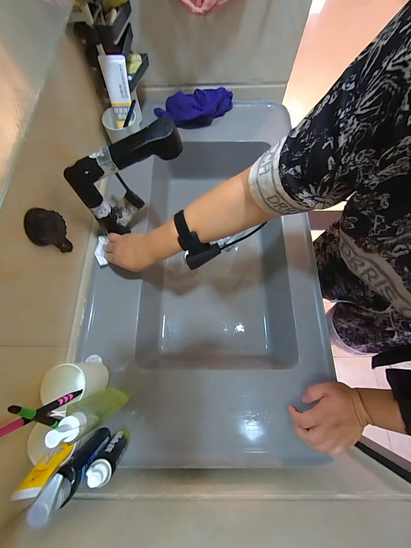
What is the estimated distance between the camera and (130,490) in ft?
1.119

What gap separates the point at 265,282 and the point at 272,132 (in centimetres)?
42.9

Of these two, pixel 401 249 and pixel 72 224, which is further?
pixel 72 224

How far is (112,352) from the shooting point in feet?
1.442

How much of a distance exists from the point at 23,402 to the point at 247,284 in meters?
0.501

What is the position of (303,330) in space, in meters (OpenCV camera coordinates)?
(0.202, 0.118, 0.446)

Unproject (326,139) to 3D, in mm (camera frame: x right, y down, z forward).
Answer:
(112, -125, 201)

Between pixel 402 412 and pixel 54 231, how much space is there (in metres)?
0.584

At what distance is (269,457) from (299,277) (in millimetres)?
344

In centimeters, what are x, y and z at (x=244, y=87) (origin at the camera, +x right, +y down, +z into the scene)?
(11.5, -55.3, 64.1)

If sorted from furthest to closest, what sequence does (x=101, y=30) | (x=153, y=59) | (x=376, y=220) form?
(x=153, y=59)
(x=101, y=30)
(x=376, y=220)

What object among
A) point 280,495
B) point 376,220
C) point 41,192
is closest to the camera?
point 376,220

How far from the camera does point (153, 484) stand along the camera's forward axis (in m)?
0.354

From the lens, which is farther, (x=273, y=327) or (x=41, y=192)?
(x=273, y=327)

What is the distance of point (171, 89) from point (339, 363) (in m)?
1.537

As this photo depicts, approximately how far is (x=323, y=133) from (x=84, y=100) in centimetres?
54.5

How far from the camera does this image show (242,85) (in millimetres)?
635

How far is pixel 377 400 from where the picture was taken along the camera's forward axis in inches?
13.89

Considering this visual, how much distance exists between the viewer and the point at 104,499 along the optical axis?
12.74 inches

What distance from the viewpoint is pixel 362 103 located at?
0.160 metres

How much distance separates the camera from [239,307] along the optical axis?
1.944ft

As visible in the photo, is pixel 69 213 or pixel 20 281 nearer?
pixel 20 281

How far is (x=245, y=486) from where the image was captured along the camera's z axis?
0.356 meters
